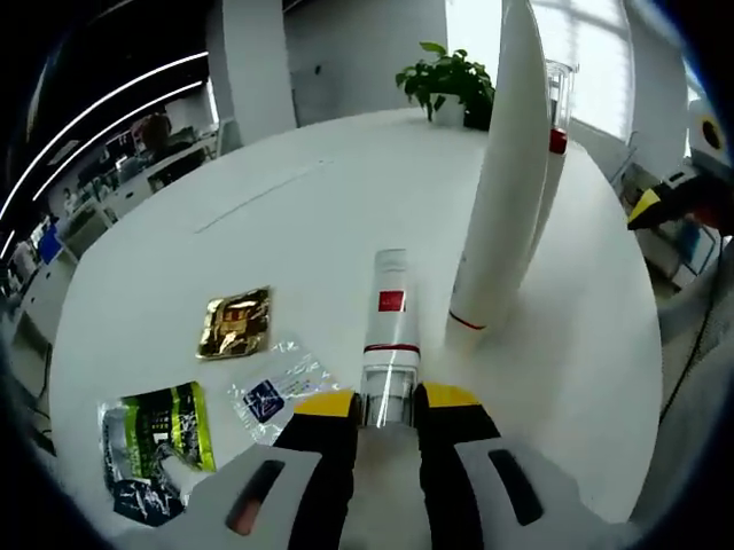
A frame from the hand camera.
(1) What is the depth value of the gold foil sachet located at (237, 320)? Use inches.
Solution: 6.6
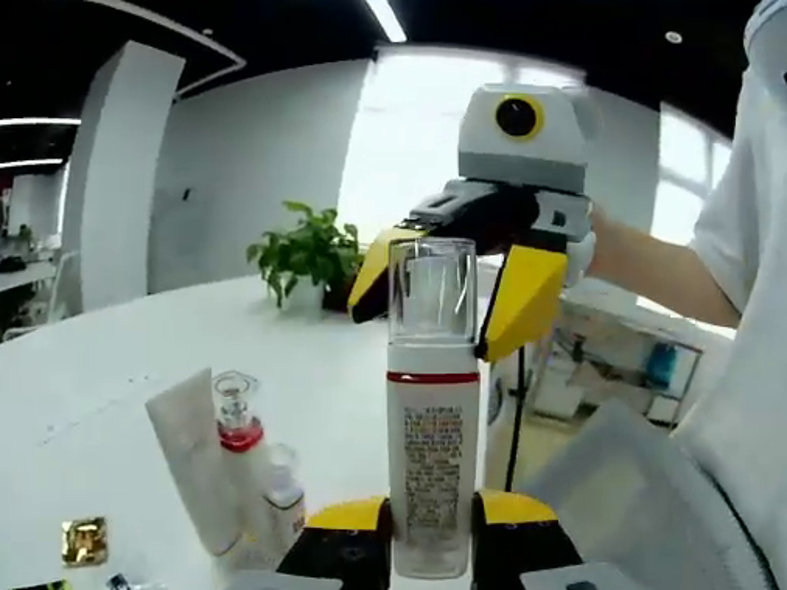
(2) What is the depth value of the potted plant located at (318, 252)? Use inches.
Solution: 36.3
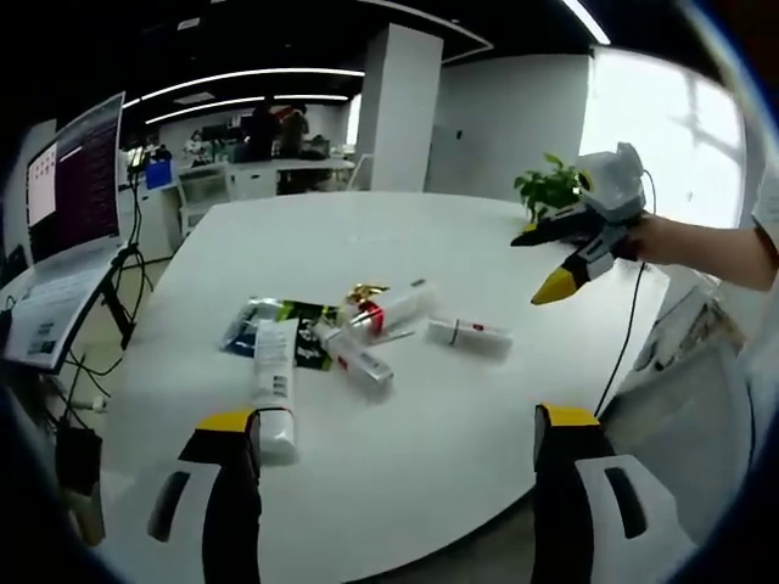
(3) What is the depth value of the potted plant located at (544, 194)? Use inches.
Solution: 34.5
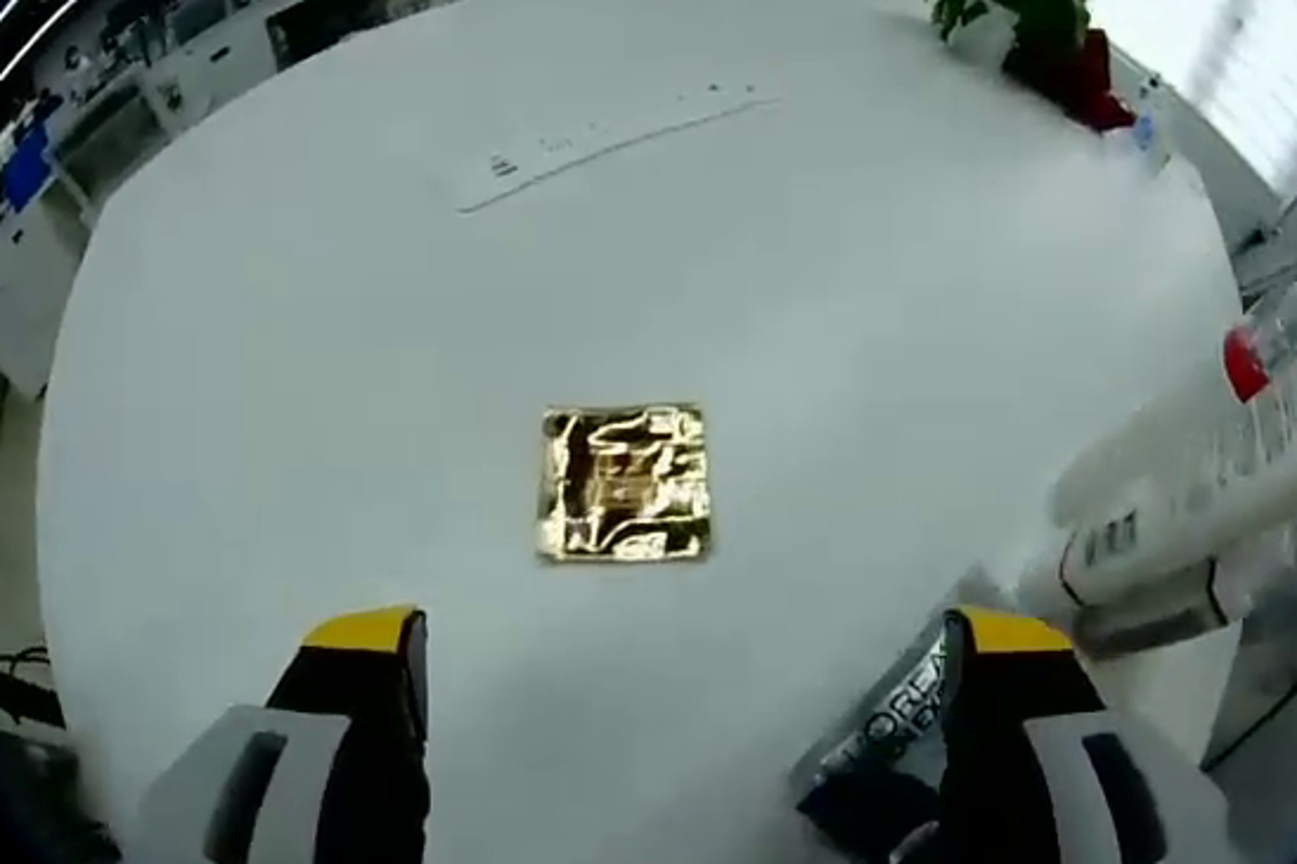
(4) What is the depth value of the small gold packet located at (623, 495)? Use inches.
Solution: 7.2
